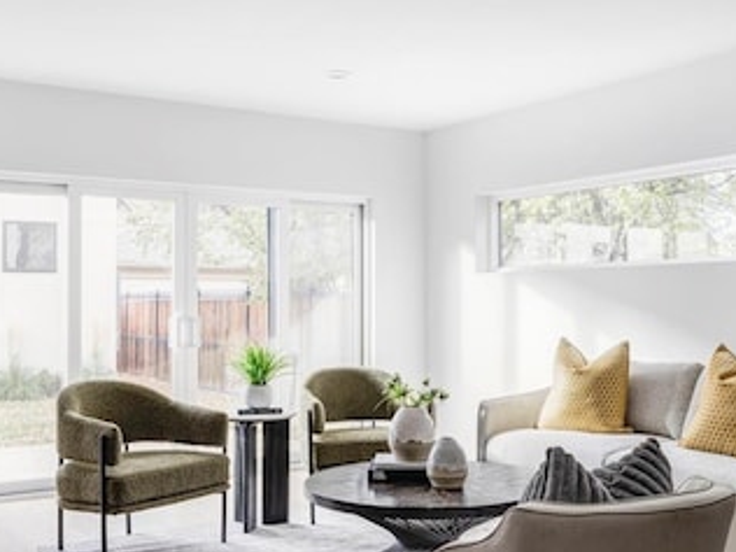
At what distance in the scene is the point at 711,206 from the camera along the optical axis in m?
5.29

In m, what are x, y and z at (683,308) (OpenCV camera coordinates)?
(1.79, 0.18, 5.27)

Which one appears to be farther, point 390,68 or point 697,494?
point 390,68

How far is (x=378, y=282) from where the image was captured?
713cm

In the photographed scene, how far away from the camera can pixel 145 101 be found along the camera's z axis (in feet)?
20.4

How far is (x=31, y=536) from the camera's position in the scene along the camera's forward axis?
16.0 feet

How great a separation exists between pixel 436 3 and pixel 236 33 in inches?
42.3

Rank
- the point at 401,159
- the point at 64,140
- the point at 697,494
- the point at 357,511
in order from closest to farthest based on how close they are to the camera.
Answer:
the point at 697,494, the point at 357,511, the point at 64,140, the point at 401,159

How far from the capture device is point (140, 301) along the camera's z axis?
6.22 metres

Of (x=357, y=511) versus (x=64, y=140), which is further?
(x=64, y=140)

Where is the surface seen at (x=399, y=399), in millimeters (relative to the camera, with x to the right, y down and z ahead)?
(157, 610, 4645)

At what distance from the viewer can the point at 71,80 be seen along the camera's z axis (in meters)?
5.71

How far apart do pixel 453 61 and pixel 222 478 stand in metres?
2.56

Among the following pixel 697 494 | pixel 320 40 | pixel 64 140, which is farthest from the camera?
pixel 64 140

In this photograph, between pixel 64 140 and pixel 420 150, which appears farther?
pixel 420 150

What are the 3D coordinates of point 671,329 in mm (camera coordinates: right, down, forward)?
(1737, 306, 5327)

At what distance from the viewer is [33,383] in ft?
19.2

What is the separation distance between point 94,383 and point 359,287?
9.03ft

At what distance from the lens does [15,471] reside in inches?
229

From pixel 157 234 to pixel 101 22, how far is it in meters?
2.00

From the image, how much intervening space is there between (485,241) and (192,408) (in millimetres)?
2756

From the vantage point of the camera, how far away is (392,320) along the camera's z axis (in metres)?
7.19

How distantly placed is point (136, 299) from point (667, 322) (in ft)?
11.0
